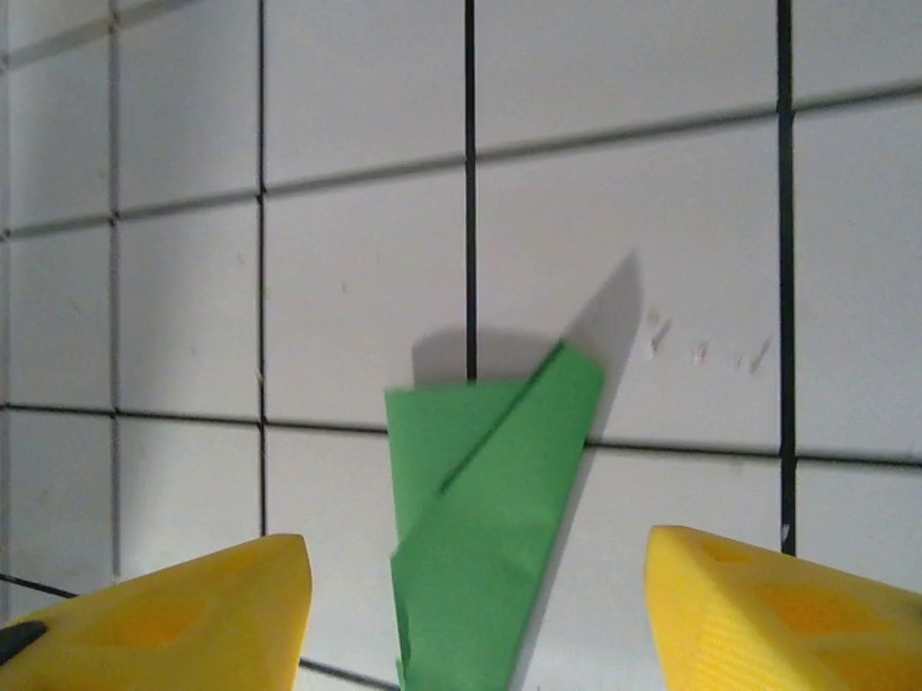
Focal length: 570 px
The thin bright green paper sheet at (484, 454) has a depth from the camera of 198 millimetres.
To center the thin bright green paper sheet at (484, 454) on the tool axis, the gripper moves 6 millimetres to the right and 48 millimetres down.
